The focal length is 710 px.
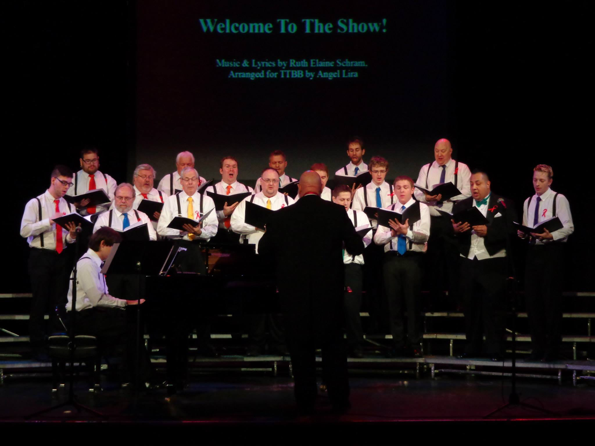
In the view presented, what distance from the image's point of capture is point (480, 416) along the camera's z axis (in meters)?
4.24

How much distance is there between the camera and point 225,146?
7.98 meters

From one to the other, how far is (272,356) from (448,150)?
2.70m

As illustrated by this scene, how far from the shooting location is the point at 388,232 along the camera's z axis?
254 inches

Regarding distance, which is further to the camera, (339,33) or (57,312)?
(339,33)

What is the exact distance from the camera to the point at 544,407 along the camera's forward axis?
4762mm

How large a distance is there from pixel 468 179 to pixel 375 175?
38.0 inches

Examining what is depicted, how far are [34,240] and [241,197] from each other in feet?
6.40

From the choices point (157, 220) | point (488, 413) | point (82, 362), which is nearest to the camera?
point (488, 413)

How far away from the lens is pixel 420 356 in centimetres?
621

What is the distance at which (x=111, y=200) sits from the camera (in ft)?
23.8

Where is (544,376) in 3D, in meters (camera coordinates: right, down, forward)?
(2.06, 1.28, 5.89)

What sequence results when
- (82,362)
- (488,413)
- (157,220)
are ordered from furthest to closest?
(157,220) > (82,362) > (488,413)

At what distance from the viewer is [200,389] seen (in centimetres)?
555

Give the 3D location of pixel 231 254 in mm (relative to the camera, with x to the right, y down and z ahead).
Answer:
(-472, 227, 5070)

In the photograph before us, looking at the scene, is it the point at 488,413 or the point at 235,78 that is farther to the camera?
the point at 235,78

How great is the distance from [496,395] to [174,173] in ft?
13.4

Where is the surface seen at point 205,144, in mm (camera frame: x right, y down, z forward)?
(-1039, -888, 7984)

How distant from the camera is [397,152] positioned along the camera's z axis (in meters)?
7.91

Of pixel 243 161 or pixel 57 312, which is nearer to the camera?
pixel 57 312

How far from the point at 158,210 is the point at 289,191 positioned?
1240mm

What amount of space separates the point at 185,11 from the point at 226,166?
2.04m

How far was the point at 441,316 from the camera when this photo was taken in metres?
6.84
